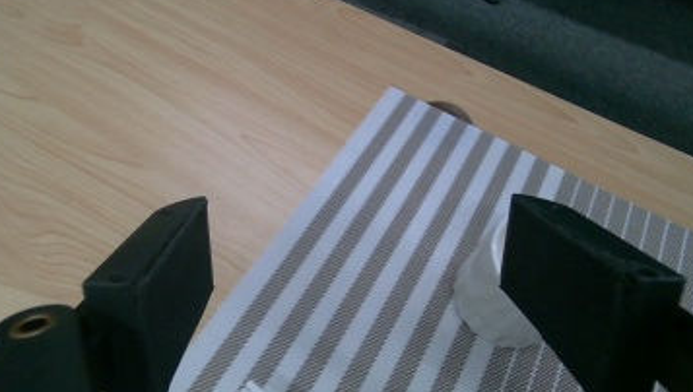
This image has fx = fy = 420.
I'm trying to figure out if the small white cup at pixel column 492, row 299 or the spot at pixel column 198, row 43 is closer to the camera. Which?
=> the small white cup at pixel column 492, row 299
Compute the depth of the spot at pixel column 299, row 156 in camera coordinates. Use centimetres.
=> about 31.0 cm
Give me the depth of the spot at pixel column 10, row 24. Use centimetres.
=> about 34.7 cm
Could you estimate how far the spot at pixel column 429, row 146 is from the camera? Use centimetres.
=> about 32.6 cm
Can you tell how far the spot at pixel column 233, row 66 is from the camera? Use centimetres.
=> about 34.8 cm
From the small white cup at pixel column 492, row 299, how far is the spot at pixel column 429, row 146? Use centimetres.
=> about 13.4 cm
